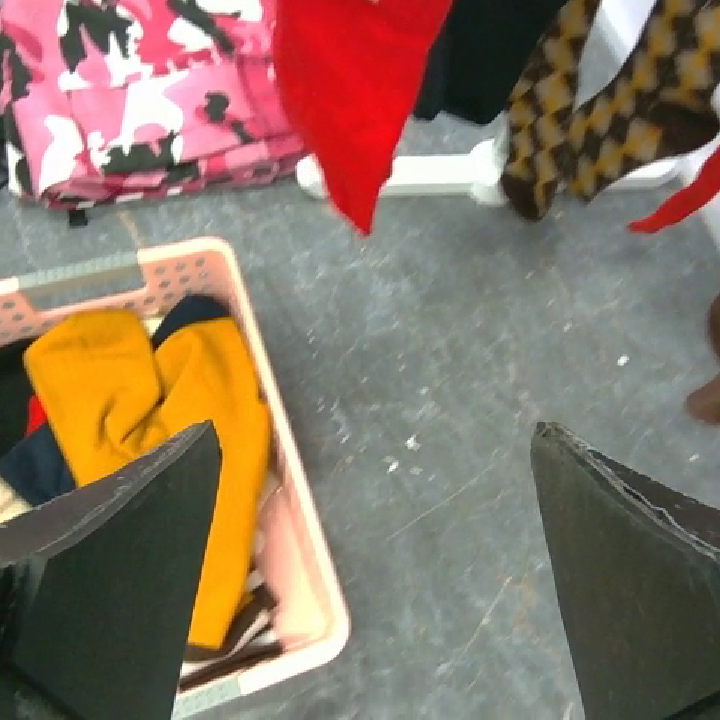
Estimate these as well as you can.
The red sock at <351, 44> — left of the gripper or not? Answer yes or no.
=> yes
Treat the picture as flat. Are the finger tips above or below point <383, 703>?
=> above
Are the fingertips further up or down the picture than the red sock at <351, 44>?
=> down
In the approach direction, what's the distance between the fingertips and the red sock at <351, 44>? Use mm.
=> 181
